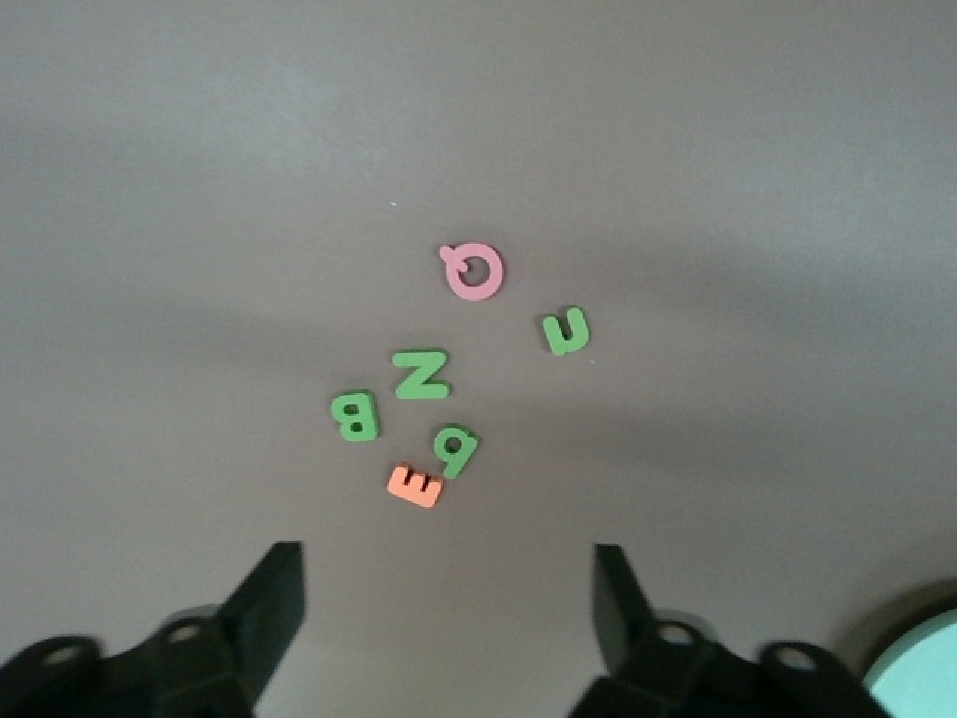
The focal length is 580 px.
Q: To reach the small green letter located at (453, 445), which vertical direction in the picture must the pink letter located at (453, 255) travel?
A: Down.
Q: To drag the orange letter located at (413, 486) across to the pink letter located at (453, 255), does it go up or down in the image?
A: Up.
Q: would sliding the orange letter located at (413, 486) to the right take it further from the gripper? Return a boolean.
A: False
